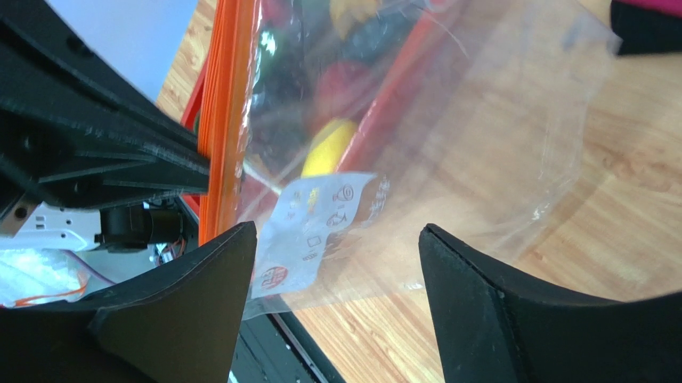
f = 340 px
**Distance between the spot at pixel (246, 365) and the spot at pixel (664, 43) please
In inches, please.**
Approx. 23.1 inches

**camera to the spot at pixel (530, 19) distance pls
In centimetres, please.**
Approx. 32.7 centimetres

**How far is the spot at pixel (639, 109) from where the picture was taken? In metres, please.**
Approx. 0.278 metres

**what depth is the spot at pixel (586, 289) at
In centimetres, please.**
Approx. 29.0 centimetres

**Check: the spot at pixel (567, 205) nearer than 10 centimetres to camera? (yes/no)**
No

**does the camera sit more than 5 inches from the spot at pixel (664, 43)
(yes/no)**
Yes

